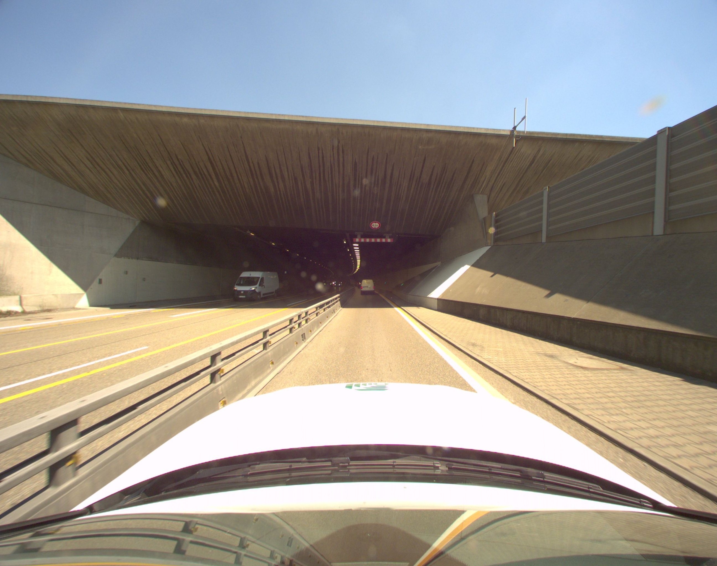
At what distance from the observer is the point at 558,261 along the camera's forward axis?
29.0 ft

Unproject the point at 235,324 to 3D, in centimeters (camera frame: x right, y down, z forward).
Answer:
(-479, 160, 1002)

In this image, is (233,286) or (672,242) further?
(233,286)

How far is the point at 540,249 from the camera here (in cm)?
1047

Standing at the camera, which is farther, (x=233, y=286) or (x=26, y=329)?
(x=233, y=286)

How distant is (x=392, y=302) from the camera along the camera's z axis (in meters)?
19.7

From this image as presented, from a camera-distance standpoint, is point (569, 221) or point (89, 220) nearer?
point (569, 221)

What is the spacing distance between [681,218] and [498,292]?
491cm

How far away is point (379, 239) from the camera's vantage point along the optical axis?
66.6 ft

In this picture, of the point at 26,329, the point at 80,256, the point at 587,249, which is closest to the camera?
the point at 587,249

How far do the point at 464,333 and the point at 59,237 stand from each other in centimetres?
2209

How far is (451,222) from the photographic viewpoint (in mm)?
18703

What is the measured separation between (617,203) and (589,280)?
8.95ft

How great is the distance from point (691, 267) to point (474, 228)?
11410 millimetres

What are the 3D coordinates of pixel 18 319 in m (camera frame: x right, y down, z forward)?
(-14.82, 1.64, 11.52)

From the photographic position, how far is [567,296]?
7.31 meters

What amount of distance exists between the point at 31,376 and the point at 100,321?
8.35 metres

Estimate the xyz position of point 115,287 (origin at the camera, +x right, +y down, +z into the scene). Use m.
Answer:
(-15.83, 0.38, 17.12)

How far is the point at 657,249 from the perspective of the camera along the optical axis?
6344 mm

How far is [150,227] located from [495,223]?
2346cm

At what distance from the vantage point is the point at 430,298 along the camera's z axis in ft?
50.8

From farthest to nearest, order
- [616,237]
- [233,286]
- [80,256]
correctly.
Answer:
[233,286], [80,256], [616,237]

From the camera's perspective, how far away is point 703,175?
5.98 meters
